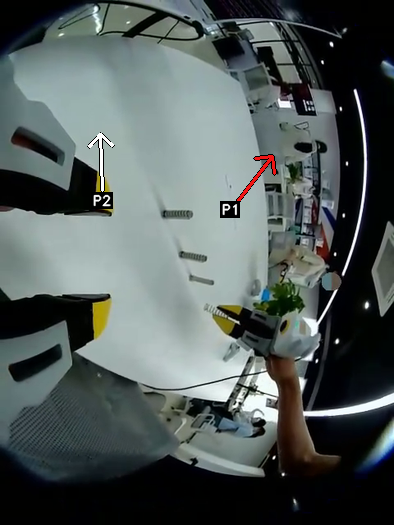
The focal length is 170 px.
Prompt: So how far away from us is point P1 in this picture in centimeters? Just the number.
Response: 100.7

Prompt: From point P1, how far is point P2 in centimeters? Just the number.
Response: 125.0

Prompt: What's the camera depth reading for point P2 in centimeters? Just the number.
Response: 16.9

